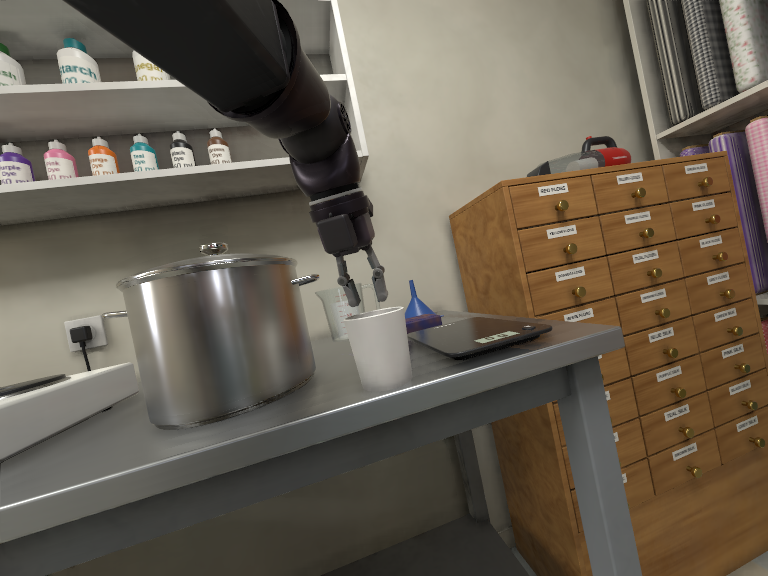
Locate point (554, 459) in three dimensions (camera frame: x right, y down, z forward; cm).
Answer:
(43.0, 43.2, 70.8)

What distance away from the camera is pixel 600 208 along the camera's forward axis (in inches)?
29.60

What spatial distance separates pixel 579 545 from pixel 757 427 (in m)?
0.69

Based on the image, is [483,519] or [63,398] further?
[483,519]

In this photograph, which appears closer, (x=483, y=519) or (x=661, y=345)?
(x=661, y=345)

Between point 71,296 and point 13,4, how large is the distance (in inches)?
26.52

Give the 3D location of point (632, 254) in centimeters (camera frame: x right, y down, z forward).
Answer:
(68.0, -9.2, 76.9)

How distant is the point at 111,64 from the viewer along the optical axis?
795mm

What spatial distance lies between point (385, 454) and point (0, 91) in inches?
42.02

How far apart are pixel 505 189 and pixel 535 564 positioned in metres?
1.15

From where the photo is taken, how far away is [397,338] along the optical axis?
33.8 centimetres

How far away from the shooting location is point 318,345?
2.529 ft

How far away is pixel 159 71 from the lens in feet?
2.37

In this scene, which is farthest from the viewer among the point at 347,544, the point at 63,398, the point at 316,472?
the point at 347,544

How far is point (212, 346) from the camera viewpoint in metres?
0.34

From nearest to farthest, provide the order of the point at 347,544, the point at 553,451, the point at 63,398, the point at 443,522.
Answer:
the point at 63,398
the point at 553,451
the point at 347,544
the point at 443,522

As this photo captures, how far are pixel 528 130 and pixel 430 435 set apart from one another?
3.909 ft

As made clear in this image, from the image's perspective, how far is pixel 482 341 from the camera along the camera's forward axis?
0.40 m

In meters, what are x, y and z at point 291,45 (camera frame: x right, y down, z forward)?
(-0.063, -0.165, 0.191)

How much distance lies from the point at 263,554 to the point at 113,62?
1.49m

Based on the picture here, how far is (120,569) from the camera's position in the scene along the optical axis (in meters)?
0.76

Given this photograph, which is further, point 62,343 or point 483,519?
point 483,519

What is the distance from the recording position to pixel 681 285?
2.631 ft
